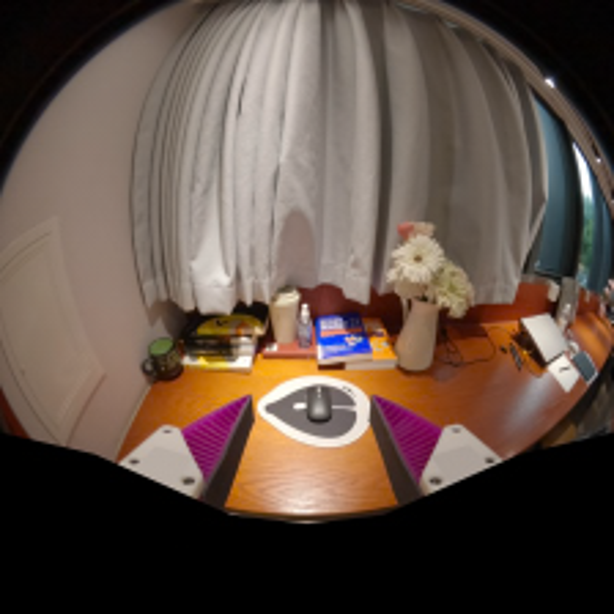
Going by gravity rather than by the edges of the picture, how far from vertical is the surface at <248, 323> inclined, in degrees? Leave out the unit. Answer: 87
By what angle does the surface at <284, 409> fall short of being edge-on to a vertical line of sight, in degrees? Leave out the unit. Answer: 90
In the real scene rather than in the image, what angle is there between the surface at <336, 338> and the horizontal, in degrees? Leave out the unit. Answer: 7
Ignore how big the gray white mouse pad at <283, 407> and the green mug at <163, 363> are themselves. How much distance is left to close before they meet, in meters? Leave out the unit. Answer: 0.25
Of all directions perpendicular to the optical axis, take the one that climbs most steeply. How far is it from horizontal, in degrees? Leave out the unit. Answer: 61
